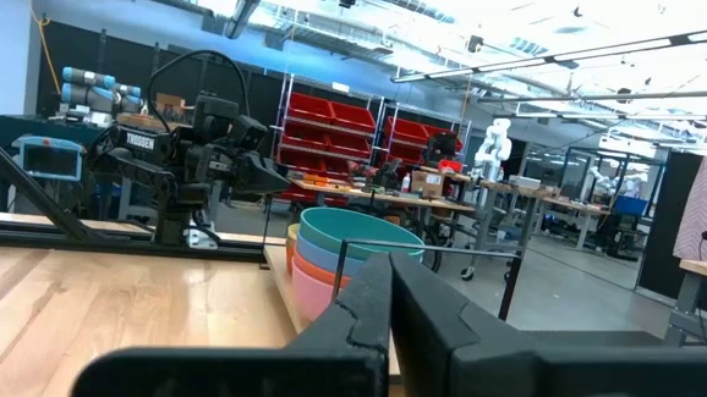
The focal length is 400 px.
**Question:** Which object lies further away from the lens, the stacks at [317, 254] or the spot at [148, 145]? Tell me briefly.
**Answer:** I'd go with the spot at [148, 145].

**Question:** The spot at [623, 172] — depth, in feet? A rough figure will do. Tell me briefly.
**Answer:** Depth: 18 feet.

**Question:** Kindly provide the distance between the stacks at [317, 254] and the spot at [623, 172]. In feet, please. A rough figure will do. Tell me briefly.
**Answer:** Somewhere around 21 feet.

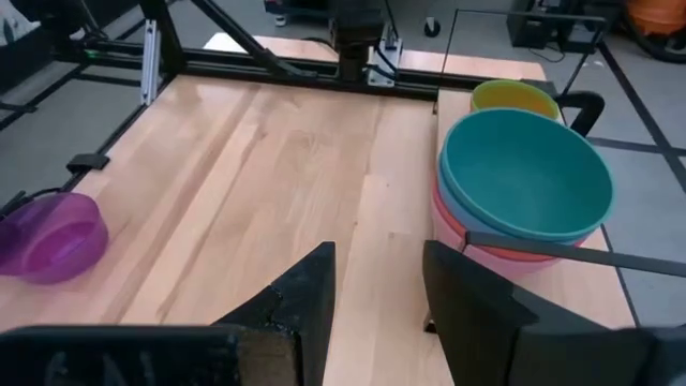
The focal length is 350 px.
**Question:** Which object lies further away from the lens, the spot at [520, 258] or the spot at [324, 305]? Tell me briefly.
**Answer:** I'd go with the spot at [520, 258].

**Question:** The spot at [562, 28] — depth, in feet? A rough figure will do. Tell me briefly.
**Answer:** Depth: 8 feet.

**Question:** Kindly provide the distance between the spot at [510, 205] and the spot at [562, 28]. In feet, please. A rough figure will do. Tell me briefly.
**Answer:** Somewhere around 9 feet.

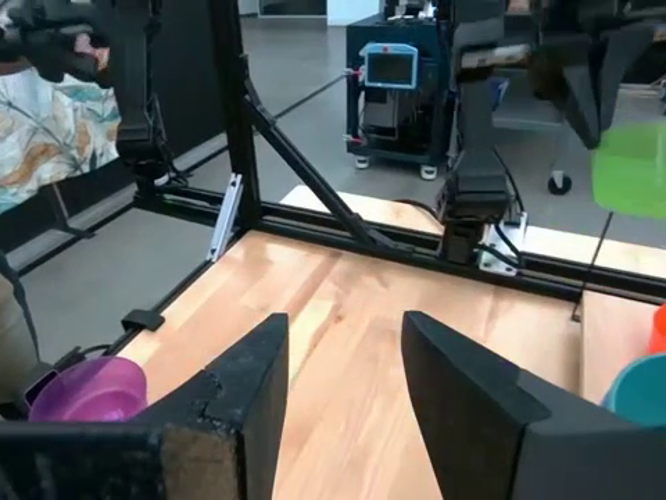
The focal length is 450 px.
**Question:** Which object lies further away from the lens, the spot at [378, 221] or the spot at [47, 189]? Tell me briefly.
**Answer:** I'd go with the spot at [47, 189].

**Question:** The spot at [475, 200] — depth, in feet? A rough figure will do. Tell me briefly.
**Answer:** Depth: 2 feet.

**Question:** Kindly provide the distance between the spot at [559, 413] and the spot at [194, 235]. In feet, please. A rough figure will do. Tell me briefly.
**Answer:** Somewhere around 8 feet.

